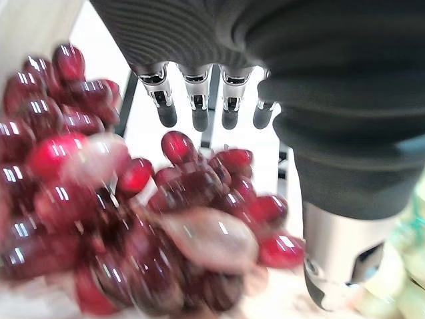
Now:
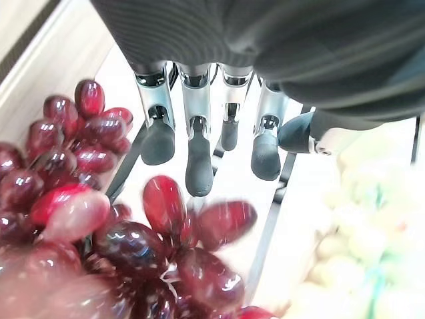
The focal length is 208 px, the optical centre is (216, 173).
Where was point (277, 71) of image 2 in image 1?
on the gripper
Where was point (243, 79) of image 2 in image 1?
on the gripper
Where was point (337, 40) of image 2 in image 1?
on the gripper
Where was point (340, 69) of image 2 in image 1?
on the gripper
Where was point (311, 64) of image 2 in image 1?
on the gripper
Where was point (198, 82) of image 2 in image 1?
on the gripper
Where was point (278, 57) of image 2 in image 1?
on the gripper
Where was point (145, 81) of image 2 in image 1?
on the gripper
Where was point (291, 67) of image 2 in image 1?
on the gripper
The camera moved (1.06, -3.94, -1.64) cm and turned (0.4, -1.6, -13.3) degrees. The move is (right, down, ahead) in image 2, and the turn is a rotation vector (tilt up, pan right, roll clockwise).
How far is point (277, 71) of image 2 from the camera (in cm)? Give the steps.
Same point in image 1: it moves with the camera, so can't triangulate
Estimated depth ≈ 5.8 cm
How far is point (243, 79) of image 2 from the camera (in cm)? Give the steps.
Same point in image 1: it moves with the camera, so can't triangulate
Estimated depth ≈ 12.5 cm
